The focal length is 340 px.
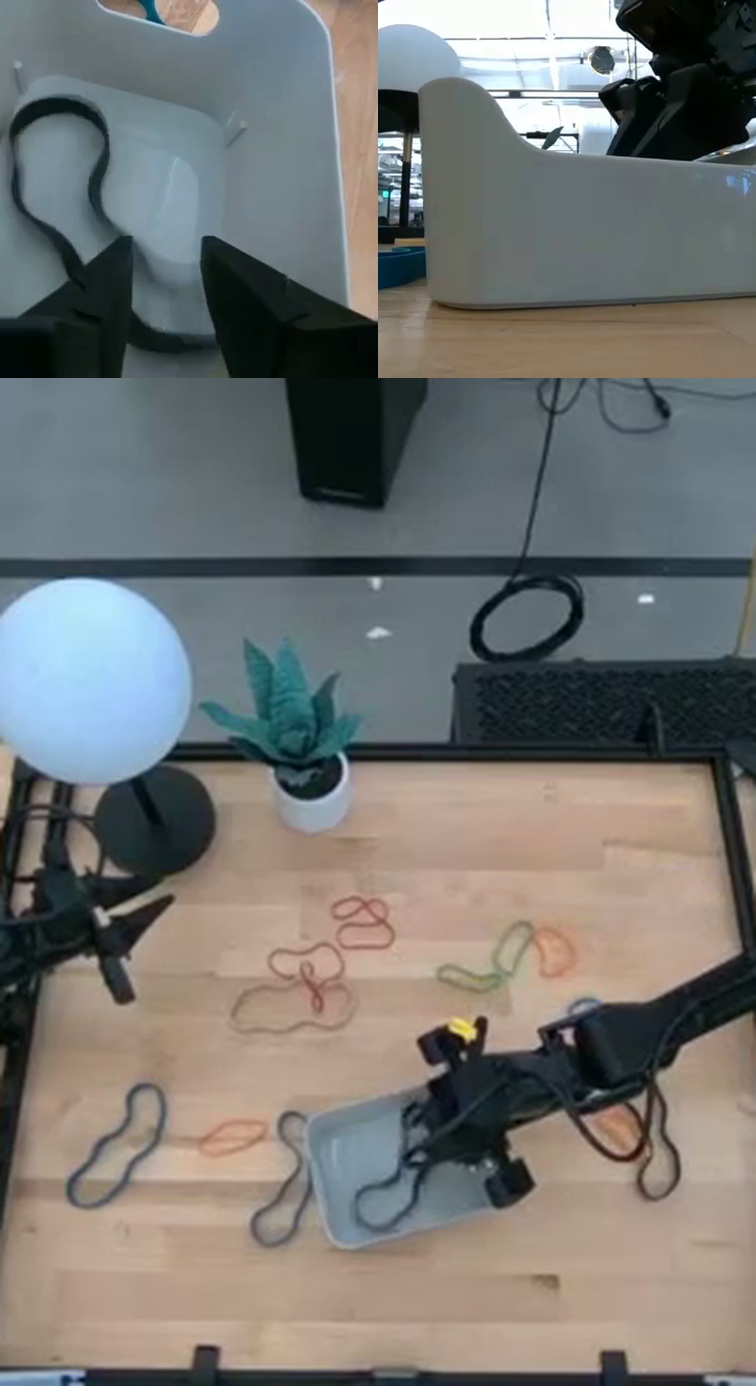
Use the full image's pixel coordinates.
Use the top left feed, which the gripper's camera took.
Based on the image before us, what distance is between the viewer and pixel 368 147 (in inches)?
9.91

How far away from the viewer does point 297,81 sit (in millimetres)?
151

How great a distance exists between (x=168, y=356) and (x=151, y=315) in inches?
0.76

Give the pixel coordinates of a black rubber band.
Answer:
(58, 180)

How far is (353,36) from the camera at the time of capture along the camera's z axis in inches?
11.71

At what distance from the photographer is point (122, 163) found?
18.3 cm

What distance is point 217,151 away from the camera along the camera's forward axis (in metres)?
0.205

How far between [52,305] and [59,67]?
15.6 centimetres

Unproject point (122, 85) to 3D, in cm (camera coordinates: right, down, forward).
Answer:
(-3.9, -6.0, 19.4)

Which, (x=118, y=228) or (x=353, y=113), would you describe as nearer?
(x=118, y=228)

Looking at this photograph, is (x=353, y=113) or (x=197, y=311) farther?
(x=353, y=113)

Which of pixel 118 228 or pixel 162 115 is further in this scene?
pixel 162 115

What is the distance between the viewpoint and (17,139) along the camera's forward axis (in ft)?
0.546

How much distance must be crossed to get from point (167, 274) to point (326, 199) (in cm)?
8.4

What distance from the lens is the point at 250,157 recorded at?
7.00 inches

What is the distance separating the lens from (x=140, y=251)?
169 mm

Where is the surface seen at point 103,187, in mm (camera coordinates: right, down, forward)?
(-45, -1, 175)

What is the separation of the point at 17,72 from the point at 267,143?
128 mm
